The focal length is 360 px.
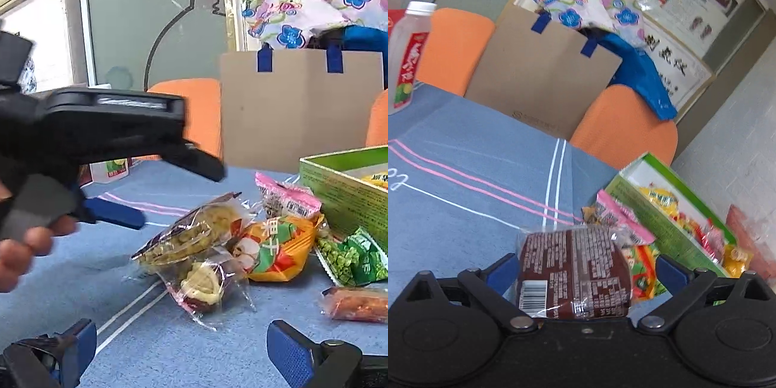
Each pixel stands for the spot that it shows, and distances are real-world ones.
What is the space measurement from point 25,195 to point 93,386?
0.115m

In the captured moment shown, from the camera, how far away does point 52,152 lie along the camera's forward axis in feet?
0.621

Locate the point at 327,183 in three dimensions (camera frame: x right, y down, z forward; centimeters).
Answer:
(12.5, -1.2, 32.6)

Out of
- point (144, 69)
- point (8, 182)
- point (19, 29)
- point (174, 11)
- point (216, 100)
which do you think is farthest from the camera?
point (19, 29)

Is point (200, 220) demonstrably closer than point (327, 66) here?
Yes

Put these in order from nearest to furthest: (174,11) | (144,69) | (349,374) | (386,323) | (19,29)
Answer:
1. (349,374)
2. (386,323)
3. (174,11)
4. (144,69)
5. (19,29)

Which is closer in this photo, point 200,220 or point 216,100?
point 200,220

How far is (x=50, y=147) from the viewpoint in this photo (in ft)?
0.613

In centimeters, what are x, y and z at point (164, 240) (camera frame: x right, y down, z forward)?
(-2.2, 3.4, 26.2)

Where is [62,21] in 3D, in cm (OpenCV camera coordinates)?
(-62.1, -84.7, 153.3)

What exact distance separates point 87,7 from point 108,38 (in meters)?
0.204

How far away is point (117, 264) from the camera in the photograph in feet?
1.056

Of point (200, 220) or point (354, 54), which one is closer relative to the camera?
point (200, 220)

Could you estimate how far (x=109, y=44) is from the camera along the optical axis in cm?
143.2

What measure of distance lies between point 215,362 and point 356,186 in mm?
187

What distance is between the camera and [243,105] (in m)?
0.899

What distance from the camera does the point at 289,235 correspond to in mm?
272

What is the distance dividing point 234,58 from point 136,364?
0.834m

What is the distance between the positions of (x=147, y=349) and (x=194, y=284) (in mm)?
54

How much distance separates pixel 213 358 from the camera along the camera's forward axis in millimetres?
201

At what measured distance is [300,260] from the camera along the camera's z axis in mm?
254

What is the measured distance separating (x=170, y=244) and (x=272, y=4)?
885 mm

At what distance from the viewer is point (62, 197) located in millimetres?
200
